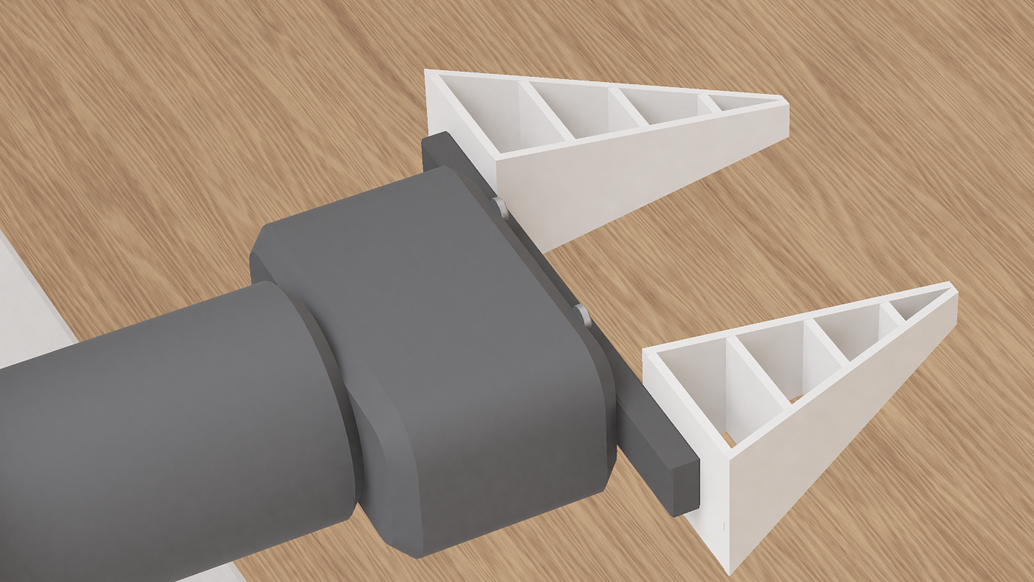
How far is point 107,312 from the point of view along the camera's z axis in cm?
208.6

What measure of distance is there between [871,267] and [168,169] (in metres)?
0.431

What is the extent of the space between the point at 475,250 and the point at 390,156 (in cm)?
152.9

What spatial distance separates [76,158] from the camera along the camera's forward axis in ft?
7.134

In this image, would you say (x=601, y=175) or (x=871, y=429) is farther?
(x=871, y=429)

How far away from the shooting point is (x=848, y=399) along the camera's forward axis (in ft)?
2.059

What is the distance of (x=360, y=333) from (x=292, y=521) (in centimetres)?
3.5

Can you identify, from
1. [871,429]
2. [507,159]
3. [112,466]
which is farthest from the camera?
[871,429]

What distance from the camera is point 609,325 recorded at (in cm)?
206.2

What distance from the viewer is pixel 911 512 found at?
6.422 feet

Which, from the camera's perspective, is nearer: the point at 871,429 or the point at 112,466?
the point at 112,466

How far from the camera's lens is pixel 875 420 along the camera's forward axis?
2.004 m

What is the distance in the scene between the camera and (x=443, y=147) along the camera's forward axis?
68.0 centimetres

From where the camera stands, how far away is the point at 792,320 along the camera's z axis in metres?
0.633

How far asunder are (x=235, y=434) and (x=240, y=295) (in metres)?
0.030

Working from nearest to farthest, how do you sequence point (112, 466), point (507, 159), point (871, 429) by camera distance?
1. point (112, 466)
2. point (507, 159)
3. point (871, 429)

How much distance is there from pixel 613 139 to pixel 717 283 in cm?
141.1

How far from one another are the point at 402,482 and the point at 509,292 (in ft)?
0.137

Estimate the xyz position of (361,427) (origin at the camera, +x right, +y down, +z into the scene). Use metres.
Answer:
(-0.027, 0.024, 0.617)

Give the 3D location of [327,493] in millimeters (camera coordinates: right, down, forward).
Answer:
(-33, 35, 620)

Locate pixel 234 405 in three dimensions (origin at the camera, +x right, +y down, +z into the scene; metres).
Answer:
(-0.048, 0.020, 0.609)

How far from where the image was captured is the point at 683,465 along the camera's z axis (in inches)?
24.07
